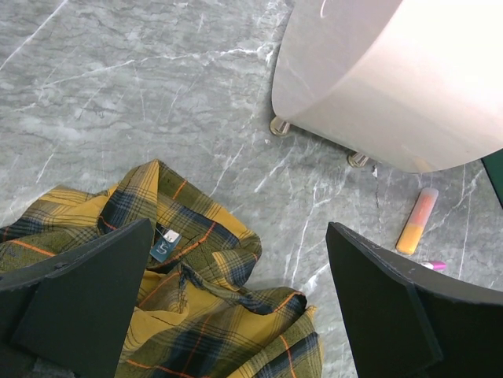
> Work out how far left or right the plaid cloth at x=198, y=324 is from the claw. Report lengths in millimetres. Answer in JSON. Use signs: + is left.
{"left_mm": 44}
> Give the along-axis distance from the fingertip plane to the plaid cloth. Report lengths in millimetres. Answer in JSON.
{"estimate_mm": 5}
